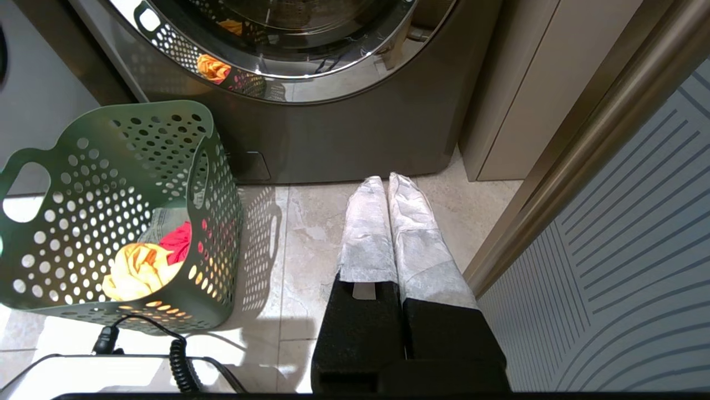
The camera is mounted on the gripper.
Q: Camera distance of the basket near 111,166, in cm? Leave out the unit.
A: 76.1
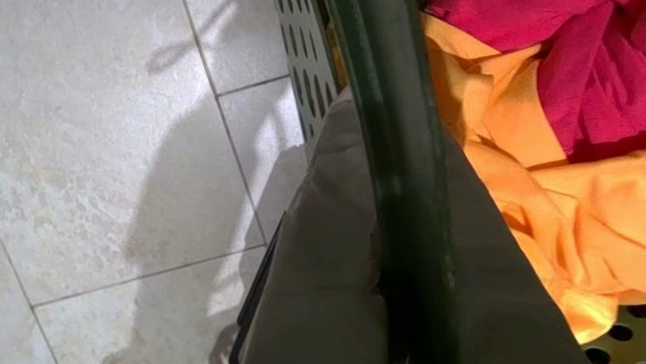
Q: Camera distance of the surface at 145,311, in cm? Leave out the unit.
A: 88.5
